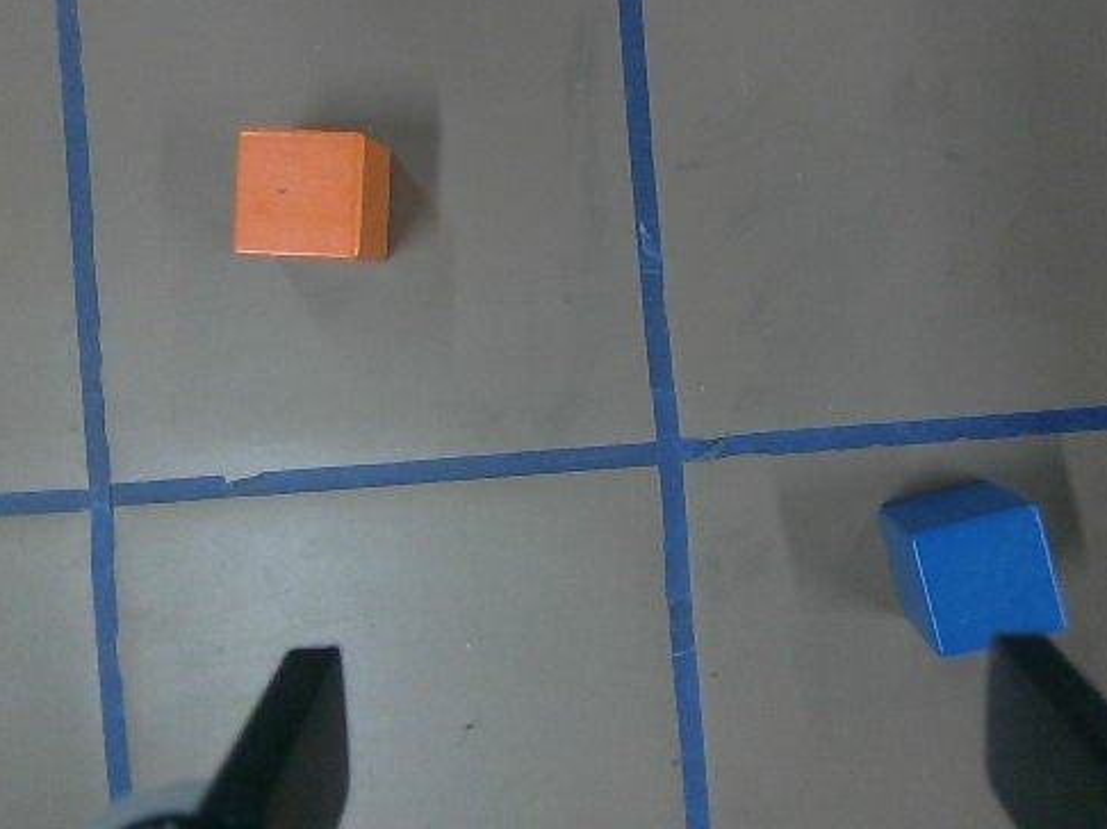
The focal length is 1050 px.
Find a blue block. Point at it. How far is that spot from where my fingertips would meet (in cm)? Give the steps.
Where the fingertips would meet: at (660, 671), depth ~ 16.0 cm
Blue block: at (969, 545), depth ~ 39.3 cm
Ahead = object depth - fingertip depth = 39.3 - 16.0 = 23.3 cm
Right of the fingertips ~ 13.1 cm
Down from the fingertips ~ 4.1 cm
Straight-line distance = sqrt(ahead**2 + right**2 + down**2) = sqrt(23.3**2 + 13.1**2 + 4.1**2) = 27.0 cm
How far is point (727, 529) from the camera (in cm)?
44.5
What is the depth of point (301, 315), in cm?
45.3
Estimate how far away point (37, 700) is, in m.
0.455
